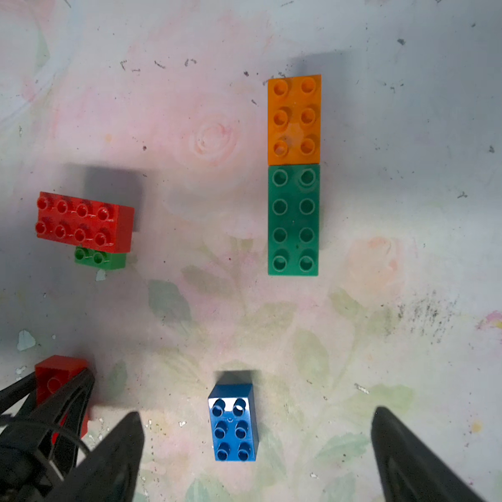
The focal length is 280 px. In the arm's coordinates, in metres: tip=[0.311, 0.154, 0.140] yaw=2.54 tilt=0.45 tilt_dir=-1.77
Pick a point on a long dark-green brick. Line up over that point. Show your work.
Long dark-green brick: pixel (293, 218)
Going straight down, the gripper lands at: (282, 320)
Offset right in the image: about 0.009 m
Offset up in the image: about 0.070 m
Image right, in the arm's axes = (cos(yaw), sin(yaw)) = (cos(2.54), sin(2.54)) = (-0.824, 0.566)
Image up, in the arm's axes = (-sin(yaw), cos(yaw)) = (-0.566, -0.824)
Move = offset right * image right + offset up * image up = 0.009 * (-0.824, 0.566) + 0.070 * (-0.566, -0.824) = (-0.047, -0.053) m
New position = tip + move = (0.311, 0.154) + (-0.047, -0.053) = (0.264, 0.101) m
Distance to move = sqrt((-0.047)^2 + (-0.053)^2) = 0.071 m
Already lined up (within 0.02 m)? 0.071 >= 0.02, so no
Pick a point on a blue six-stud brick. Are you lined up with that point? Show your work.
Blue six-stud brick: pixel (232, 429)
Going straight down, the gripper lands at: (282, 320)
Offset right in the image: about -0.035 m
Offset up in the image: about -0.075 m
Image right, in the arm's axes = (cos(yaw), sin(yaw)) = (cos(2.54), sin(2.54)) = (-0.824, 0.566)
Image up, in the arm's axes = (-sin(yaw), cos(yaw)) = (-0.566, -0.824)
Move = offset right * image right + offset up * image up = -0.035 * (-0.824, 0.566) + (-0.075) * (-0.566, -0.824) = (0.071, 0.042) m
New position = tip + move = (0.311, 0.154) + (0.071, 0.042) = (0.382, 0.196) m
Distance to move = sqrt(0.071^2 + 0.042^2) = 0.082 m
Lined up (within 0.02 m)? 0.082 >= 0.02, so no
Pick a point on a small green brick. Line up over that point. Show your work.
Small green brick: pixel (98, 259)
Going straight down, the gripper lands at: (282, 320)
Offset right in the image: about -0.139 m
Offset up in the image: about 0.043 m
Image right, in the arm's axes = (cos(yaw), sin(yaw)) = (cos(2.54), sin(2.54)) = (-0.824, 0.566)
Image up, in the arm's axes = (-sin(yaw), cos(yaw)) = (-0.566, -0.824)
Move = offset right * image right + offset up * image up = -0.139 * (-0.824, 0.566) + 0.043 * (-0.566, -0.824) = (0.090, -0.114) m
New position = tip + move = (0.311, 0.154) + (0.090, -0.114) = (0.401, 0.040) m
Distance to move = sqrt(0.090^2 + (-0.114)^2) = 0.145 m
Already lined up (within 0.02 m)? 0.145 >= 0.02, so no
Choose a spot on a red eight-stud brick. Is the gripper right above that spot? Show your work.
Red eight-stud brick: pixel (85, 222)
Going straight down, the gripper lands at: (282, 320)
Offset right in the image: about -0.137 m
Offset up in the image: about 0.069 m
Image right, in the arm's axes = (cos(yaw), sin(yaw)) = (cos(2.54), sin(2.54)) = (-0.824, 0.566)
Image up, in the arm's axes = (-sin(yaw), cos(yaw)) = (-0.566, -0.824)
Move = offset right * image right + offset up * image up = -0.137 * (-0.824, 0.566) + 0.069 * (-0.566, -0.824) = (0.074, -0.134) m
New position = tip + move = (0.311, 0.154) + (0.074, -0.134) = (0.385, 0.020) m
Distance to move = sqrt(0.074^2 + (-0.134)^2) = 0.153 m
Lined up (within 0.02 m)? 0.153 >= 0.02, so no
